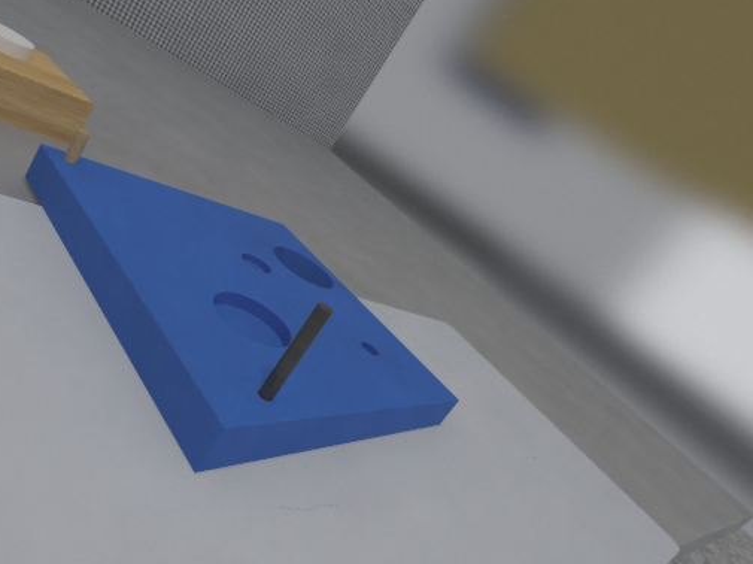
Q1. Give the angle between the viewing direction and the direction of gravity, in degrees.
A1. around 77 degrees

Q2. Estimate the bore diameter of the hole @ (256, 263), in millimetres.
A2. around 18 mm

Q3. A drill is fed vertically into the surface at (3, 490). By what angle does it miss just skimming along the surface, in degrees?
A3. around 90 degrees

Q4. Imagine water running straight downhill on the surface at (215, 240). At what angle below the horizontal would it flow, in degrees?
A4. around 0 degrees

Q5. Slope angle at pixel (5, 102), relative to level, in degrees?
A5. around 90 degrees

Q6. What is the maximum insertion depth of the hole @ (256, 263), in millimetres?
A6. around 4 mm

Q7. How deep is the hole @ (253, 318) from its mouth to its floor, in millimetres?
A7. around 7 mm

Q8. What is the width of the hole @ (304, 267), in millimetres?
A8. around 44 mm

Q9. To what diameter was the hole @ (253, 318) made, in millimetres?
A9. around 38 mm

